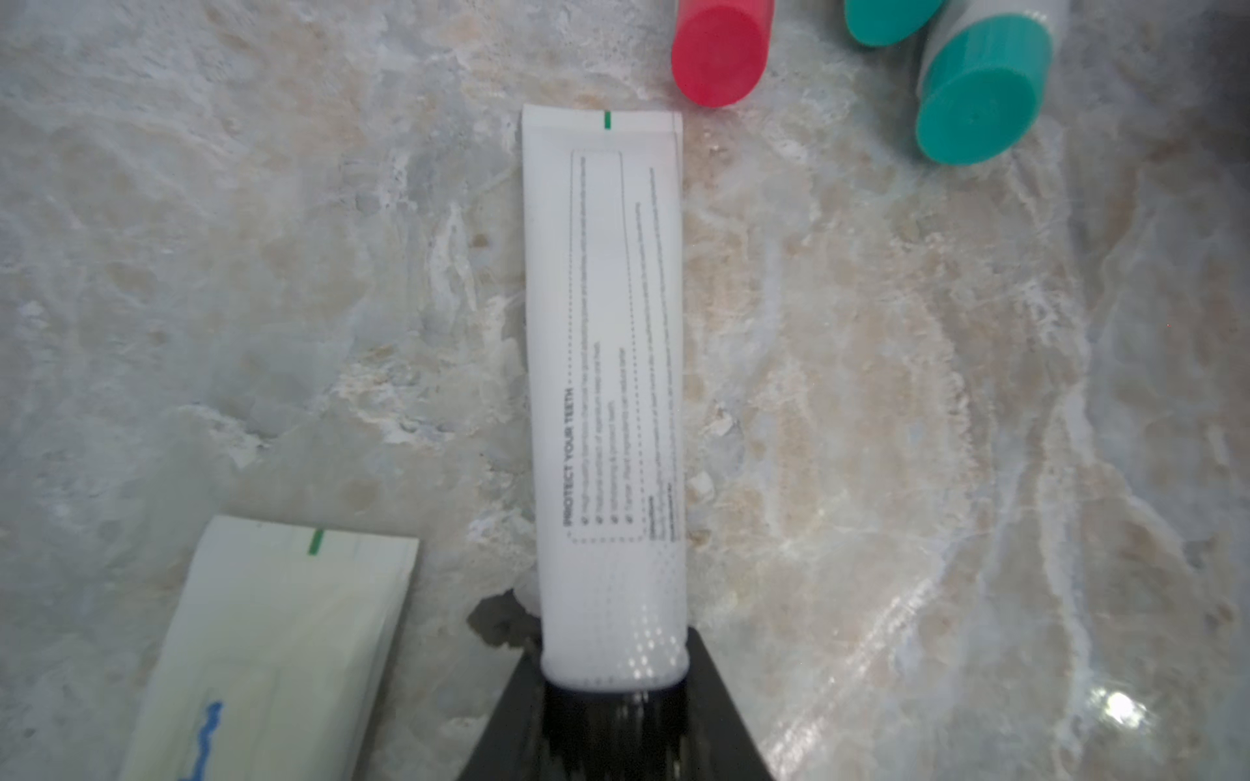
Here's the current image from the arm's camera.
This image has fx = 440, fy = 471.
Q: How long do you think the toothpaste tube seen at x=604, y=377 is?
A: 13 centimeters
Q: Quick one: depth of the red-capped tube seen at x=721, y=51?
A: 12 centimeters
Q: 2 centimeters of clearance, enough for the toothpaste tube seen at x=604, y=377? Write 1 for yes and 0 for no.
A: 0
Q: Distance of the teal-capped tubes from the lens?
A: 12 centimeters
